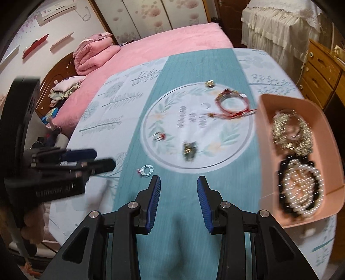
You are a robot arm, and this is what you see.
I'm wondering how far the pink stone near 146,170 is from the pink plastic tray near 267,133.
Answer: 0.175 m
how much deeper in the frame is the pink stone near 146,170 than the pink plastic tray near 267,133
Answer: 0.071 m
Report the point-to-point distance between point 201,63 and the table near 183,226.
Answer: 0.379 m
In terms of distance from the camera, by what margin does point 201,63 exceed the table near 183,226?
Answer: 0.168 m
